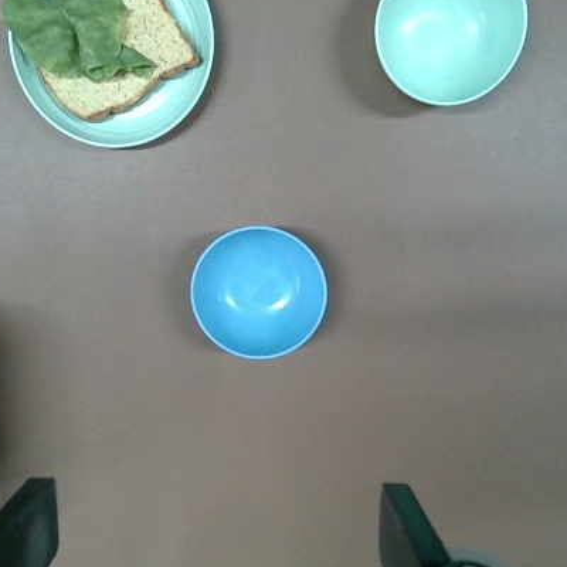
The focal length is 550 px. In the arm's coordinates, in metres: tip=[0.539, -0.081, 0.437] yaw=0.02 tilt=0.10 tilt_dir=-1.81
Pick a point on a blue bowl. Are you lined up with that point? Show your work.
Blue bowl: pixel (257, 288)
Spot straight below the gripper: (254, 287)
Gap right in the picture ≈ 0.003 m
Gap up in the picture ≈ -0.001 m
Picture right, in the arm's axes = (cos(yaw), sin(yaw)) = (cos(0.02), sin(0.02)) = (1.000, 0.020)
Picture up, in the arm's axes = (-sin(yaw), cos(yaw)) = (-0.020, 1.000)
Move = gap right × picture right + gap up × picture up = 0.003 × (1.000, 0.020) + (-0.001) × (-0.020, 1.000) = (0.003, -0.001) m
New position = tip + move = (0.539, -0.081) + (0.003, -0.001) = (0.542, -0.082) m
Length of the move = √(0.003² + (-0.001)²) = 0.003 m
Lined up (within 0.02 m)? 0.003 < 0.02, so yes
